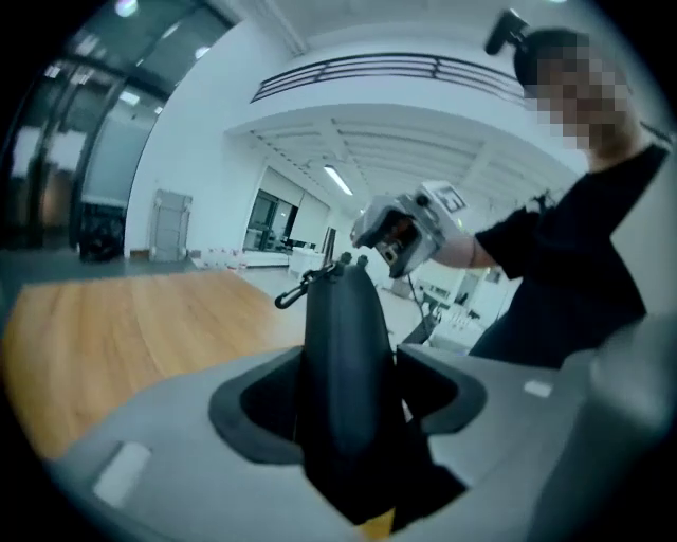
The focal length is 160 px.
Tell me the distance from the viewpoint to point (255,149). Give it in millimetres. 2391 mm.
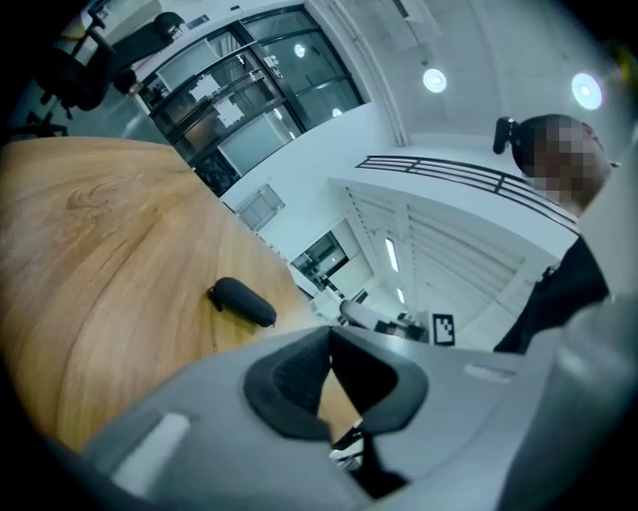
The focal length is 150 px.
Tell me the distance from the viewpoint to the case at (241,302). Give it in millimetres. 252 mm.
